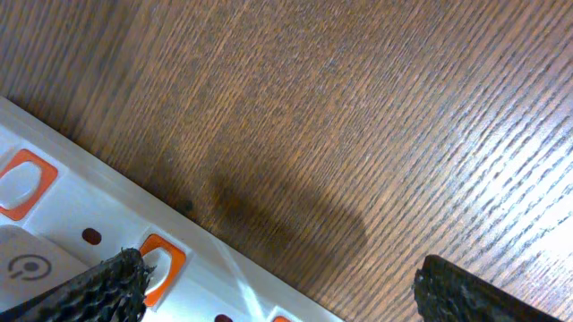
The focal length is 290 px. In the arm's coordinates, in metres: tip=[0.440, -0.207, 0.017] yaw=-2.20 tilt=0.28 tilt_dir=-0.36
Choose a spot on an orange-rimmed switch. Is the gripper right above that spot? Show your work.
Orange-rimmed switch: at (154, 242)
Going straight down, the gripper lands at: (288, 234)
Offset right in the picture ≈ -0.047 m
Offset up in the picture ≈ 0.003 m
Picture right, in the arm's axes = (cos(yaw), sin(yaw)) = (cos(-2.20), sin(-2.20)) = (-0.589, -0.808)
Picture up, in the arm's axes = (-sin(yaw), cos(yaw)) = (0.808, -0.589)
Move = offset right · picture right + offset up · picture up = -0.047 · (-0.589, -0.808) + 0.003 · (0.808, -0.589) = (0.030, 0.036) m
Goal = tip + move = (0.440, -0.207) + (0.030, 0.036) = (0.470, -0.171) m
Length of the move = √(0.030² + 0.036²) = 0.047 m
Lined up (within 0.02 m)? 0.047 ≥ 0.02, so no
